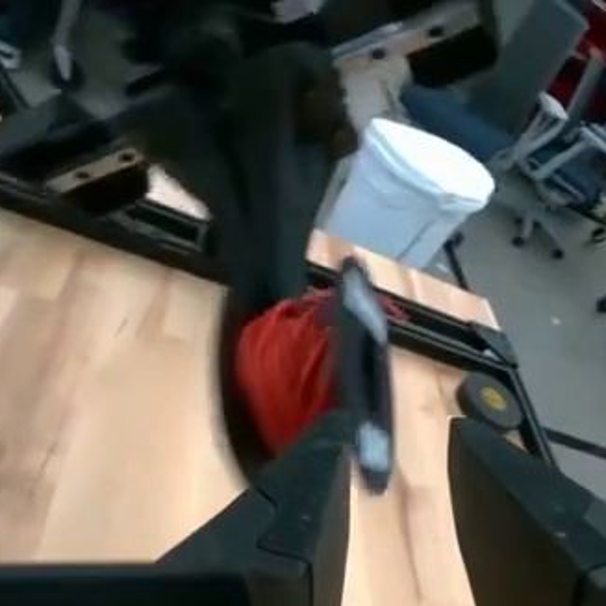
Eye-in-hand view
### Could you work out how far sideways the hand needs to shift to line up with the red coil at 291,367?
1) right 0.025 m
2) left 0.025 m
2)

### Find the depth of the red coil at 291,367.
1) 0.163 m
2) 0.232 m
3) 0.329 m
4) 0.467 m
1)

